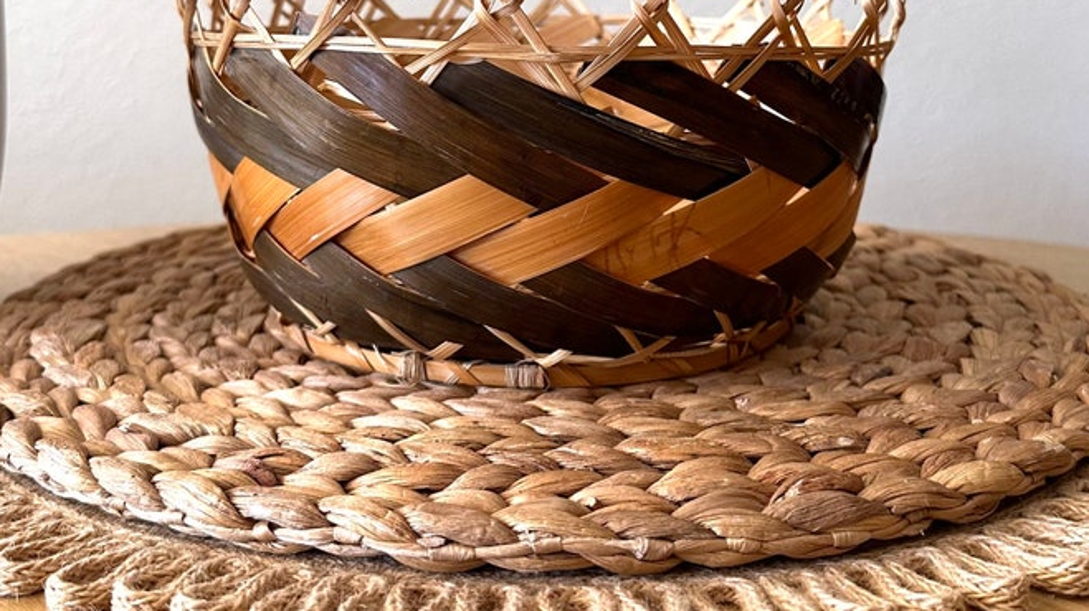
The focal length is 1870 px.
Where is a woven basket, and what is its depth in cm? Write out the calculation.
Position in the image: (537, 157)
Opposite edges: (210, 152), (865, 157)
Size in pixels = √((865 - 210)² + (157 - 152)²) = 655 px
Actual size ≈ 20.3 cm
Depth = focal length × actual size / size in pixels = 1870 × 20.3 / 655 = 58.0 cm
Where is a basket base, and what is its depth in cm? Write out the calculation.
Position in the image: (531, 367)
Opposite edges: (266, 329), (774, 345)
Size in pixels = √((774 - 266)² + (345 - 329)²) = 508 px
Actual size ≈ 16.5 cm
Depth = focal length × actual size / size in pixels = 1870 × 16.5 / 508 = 60.7 cm
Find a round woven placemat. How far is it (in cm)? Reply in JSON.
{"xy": [554, 458], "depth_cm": 53.0}
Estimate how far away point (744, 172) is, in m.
0.578
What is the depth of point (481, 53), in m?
0.550
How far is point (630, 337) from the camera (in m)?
0.592
